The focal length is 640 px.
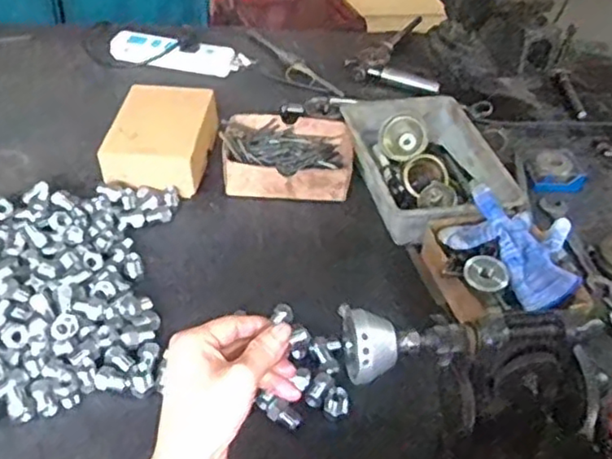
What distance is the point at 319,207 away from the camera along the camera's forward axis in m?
0.858

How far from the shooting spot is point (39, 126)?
924 millimetres

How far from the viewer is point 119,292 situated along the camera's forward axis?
0.688 m

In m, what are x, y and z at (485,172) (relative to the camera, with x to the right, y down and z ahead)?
(0.240, -0.077, 0.863)

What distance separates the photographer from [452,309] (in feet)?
2.380

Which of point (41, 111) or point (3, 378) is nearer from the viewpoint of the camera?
point (3, 378)

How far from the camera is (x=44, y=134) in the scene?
913 millimetres

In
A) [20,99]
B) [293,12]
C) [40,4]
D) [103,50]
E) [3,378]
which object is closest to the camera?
[3,378]

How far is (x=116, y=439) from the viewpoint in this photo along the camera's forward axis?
573mm

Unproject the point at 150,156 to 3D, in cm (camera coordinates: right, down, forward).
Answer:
(-19.6, -9.2, 81.4)

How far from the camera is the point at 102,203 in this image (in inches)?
31.04

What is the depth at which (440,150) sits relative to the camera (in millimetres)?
958

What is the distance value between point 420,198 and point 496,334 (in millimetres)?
336

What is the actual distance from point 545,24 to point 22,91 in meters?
0.831

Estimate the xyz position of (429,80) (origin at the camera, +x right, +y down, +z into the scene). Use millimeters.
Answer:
(214, -259, 1120)

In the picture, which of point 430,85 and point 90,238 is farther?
point 430,85

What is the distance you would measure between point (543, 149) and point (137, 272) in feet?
2.020

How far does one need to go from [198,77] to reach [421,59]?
1.317ft

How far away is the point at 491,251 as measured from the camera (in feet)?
2.386

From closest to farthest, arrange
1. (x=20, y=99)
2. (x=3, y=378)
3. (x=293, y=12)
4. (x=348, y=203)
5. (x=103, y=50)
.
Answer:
(x=3, y=378) → (x=348, y=203) → (x=20, y=99) → (x=103, y=50) → (x=293, y=12)

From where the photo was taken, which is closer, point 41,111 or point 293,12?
point 41,111

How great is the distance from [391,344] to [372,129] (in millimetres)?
528

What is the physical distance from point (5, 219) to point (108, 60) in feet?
1.351
